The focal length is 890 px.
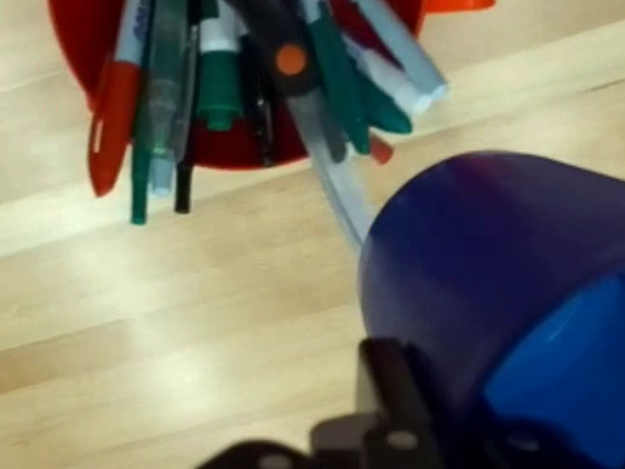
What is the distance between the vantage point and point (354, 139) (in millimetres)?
323

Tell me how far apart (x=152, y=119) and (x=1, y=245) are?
16.2 cm

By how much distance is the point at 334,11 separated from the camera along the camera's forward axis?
339 millimetres

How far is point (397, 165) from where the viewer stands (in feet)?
1.438

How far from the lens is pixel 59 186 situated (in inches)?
17.23

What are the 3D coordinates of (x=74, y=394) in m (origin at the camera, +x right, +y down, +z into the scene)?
(-0.134, 0.090, 0.489)

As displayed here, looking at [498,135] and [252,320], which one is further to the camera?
[252,320]

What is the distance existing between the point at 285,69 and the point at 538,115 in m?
0.153

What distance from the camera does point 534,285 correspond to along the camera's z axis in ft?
0.471

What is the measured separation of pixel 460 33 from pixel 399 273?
0.831 ft

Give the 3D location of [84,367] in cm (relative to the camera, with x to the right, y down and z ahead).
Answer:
(-12.7, 7.4, 48.2)

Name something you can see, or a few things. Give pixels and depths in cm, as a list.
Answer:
- blue cup (566, 244): 15.1 cm

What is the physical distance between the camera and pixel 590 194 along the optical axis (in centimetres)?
17.3

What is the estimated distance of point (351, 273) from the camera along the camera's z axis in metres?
0.461

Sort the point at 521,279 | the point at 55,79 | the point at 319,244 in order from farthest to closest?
the point at 319,244 > the point at 55,79 > the point at 521,279

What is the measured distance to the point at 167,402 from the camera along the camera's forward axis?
1.612ft

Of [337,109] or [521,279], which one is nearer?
[521,279]

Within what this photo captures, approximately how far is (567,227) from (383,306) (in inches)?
1.82
